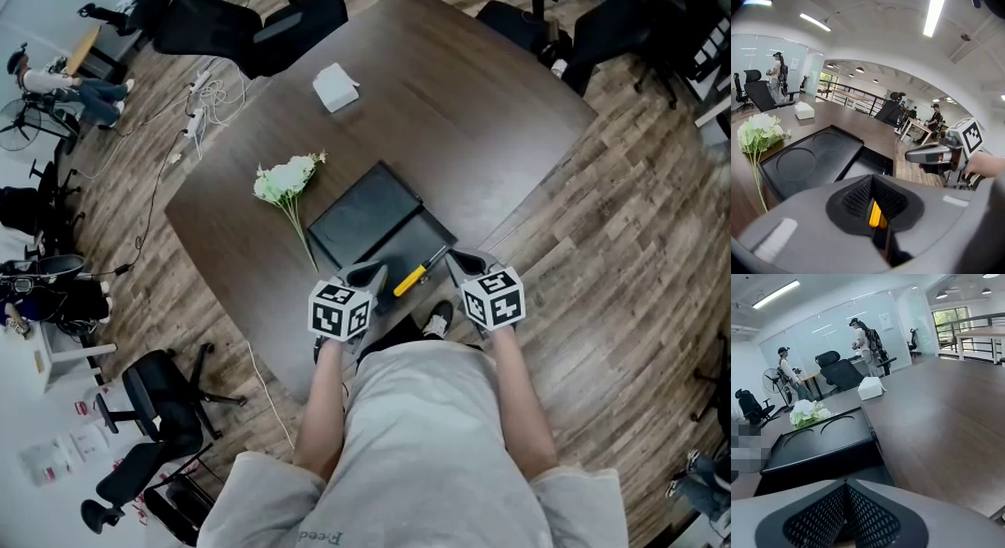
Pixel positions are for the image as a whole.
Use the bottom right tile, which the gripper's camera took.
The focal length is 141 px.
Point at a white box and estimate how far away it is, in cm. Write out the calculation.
Location: (870, 388)
Endpoints: (857, 391), (882, 384)
Size in the image = sqrt((882 - 857)**2 + (391 - 384)**2) = 26 px
Physical size ~ 10.4 cm
Depth = focal length * physical size / size in the image = 141 * 10.4 / 26 = 56.4 cm
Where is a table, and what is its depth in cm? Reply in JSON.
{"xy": [969, 428], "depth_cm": 23.9}
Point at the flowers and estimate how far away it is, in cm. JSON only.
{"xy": [809, 415], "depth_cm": 45.5}
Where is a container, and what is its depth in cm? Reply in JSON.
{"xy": [821, 444], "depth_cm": 27.0}
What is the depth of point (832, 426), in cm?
32.2
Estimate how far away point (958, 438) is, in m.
0.233
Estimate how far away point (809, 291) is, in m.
3.171
